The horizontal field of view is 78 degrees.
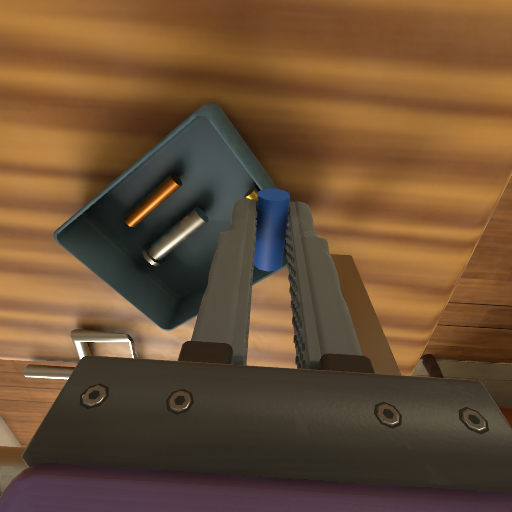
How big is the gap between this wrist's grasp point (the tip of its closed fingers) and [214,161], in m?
0.11

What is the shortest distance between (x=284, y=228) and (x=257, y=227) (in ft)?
0.04

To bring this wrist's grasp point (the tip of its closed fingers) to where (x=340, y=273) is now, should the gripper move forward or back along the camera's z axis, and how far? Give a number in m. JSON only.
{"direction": "forward", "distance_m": 0.078}

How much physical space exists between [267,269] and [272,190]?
41 mm

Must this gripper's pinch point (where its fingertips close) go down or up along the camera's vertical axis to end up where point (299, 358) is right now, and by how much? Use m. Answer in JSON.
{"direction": "down", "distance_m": 0.050}

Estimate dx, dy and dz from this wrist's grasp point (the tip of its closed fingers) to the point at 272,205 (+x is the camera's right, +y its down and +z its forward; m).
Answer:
(0.000, -0.002, -0.020)

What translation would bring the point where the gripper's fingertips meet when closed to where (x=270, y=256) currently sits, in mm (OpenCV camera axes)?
(-1, 22, -5)

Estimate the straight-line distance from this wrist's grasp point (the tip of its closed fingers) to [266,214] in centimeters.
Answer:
1.7

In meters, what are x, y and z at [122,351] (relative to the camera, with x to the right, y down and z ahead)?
(-0.163, 0.116, 0.384)

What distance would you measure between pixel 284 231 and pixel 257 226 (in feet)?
0.05

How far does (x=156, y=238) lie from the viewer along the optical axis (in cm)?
29.3

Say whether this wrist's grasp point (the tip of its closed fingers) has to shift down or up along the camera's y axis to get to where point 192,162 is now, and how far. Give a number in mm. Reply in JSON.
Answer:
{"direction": "up", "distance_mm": 53}

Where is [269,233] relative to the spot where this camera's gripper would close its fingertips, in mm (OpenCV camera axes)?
(-1, 11, -12)

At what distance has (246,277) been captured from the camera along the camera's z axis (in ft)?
0.34

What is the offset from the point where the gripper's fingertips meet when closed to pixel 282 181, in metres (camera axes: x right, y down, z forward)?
(0.014, -0.040, 0.096)

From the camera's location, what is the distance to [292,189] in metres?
0.27

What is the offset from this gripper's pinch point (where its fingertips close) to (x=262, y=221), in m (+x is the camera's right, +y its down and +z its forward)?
(-0.005, 0.005, -0.014)

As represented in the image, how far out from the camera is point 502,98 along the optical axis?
0.736 ft

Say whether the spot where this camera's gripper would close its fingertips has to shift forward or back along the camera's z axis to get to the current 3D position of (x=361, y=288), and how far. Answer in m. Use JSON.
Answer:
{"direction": "forward", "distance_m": 0.064}

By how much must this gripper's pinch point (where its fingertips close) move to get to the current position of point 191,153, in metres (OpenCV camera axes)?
(-0.059, -0.059, 0.083)
